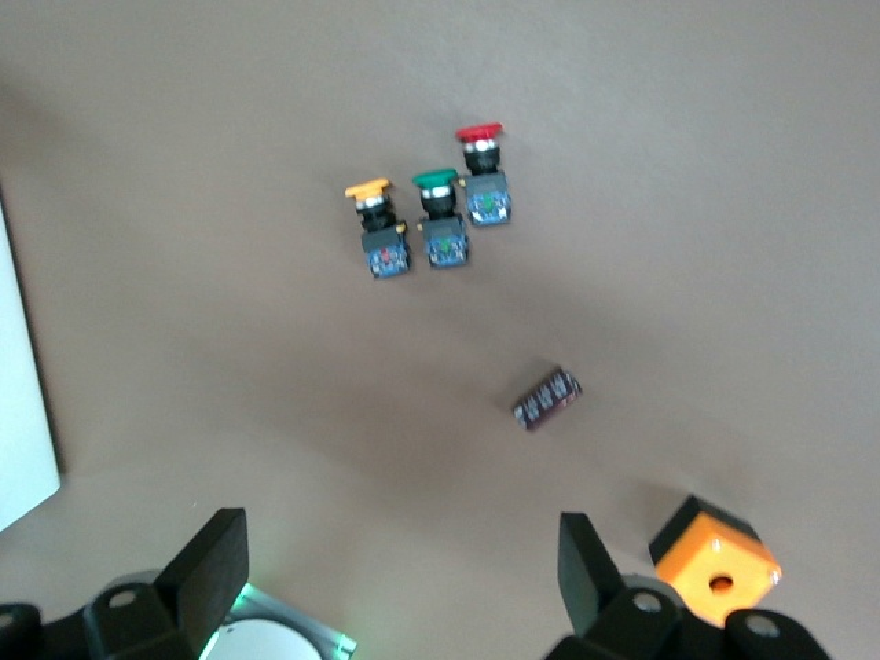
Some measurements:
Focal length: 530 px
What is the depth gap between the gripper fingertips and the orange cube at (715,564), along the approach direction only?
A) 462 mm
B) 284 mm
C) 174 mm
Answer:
B
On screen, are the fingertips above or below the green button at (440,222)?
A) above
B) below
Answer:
B
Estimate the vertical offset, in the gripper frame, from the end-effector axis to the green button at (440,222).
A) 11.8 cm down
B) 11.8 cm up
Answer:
B
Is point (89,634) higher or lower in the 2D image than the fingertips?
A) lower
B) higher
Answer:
A
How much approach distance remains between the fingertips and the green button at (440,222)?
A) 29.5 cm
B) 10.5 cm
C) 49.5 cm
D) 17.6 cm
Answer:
A
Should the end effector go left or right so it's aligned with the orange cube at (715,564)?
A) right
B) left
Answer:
A
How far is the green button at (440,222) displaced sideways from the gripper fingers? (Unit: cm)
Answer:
1.1 cm right
